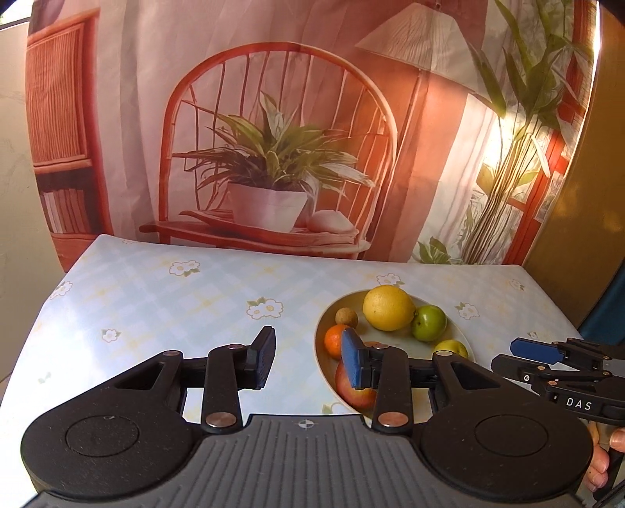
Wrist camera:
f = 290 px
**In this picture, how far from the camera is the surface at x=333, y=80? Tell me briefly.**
From where the picture was taken, the surface at x=333, y=80 is about 38.3 centimeters away.

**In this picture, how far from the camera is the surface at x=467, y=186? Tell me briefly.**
From where the picture was taken, the surface at x=467, y=186 is about 52.9 centimeters away.

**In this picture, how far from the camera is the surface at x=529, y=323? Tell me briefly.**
From where the picture was taken, the surface at x=529, y=323 is about 39.3 centimeters away.

